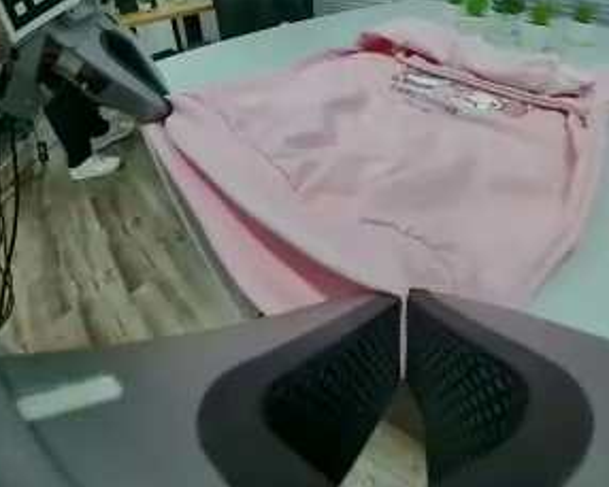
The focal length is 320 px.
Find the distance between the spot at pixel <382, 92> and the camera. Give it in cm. 32 cm.
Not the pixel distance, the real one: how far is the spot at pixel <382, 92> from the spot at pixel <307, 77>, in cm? 10 cm.
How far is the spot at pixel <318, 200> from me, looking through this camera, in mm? 198 mm.
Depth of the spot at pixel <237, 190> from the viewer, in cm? 20 cm.
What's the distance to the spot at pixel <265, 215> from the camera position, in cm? 18 cm.
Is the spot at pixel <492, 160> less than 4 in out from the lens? No.
